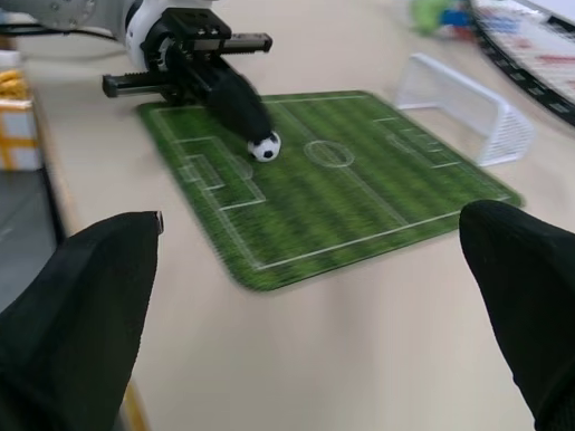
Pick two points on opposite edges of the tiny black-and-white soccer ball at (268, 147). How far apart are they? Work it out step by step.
Actual span ≈ 2.0 cm
Endpoints: (252, 154), (281, 143)
Apparent span = √((281 − 252)² + (154 − 143)²) = 31 px
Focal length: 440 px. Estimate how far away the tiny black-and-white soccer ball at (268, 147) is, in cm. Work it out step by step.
Depth = focal length × actual span / apparent span = 440 × 2.0 / 31 = 28.4 cm
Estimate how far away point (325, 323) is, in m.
0.20
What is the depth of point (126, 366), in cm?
8.3
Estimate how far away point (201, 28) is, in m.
0.28
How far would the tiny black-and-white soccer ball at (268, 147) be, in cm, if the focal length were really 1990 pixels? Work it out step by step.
Depth = focal length × actual span / apparent span = 1990 × 2.0 / 31 = 128.4 cm
